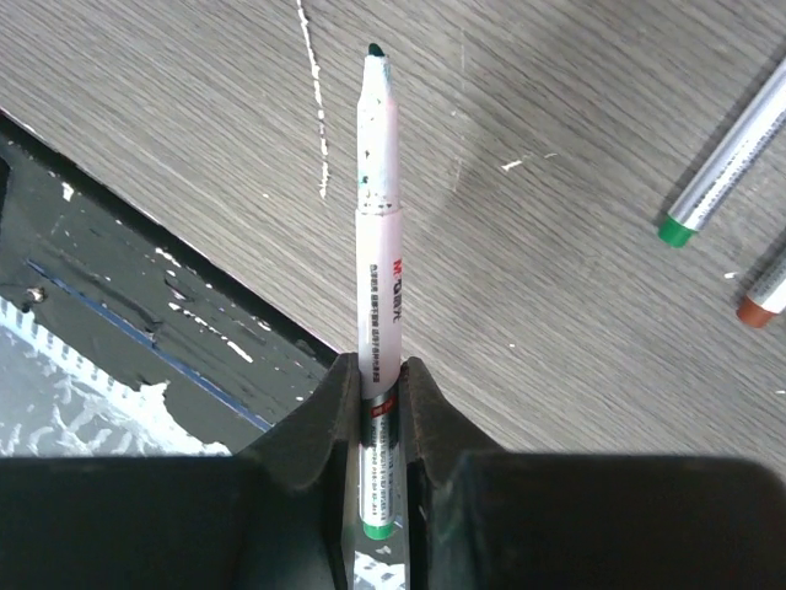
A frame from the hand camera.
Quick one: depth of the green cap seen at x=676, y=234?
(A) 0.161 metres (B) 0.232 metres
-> (A)
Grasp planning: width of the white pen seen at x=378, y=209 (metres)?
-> 0.010 metres.
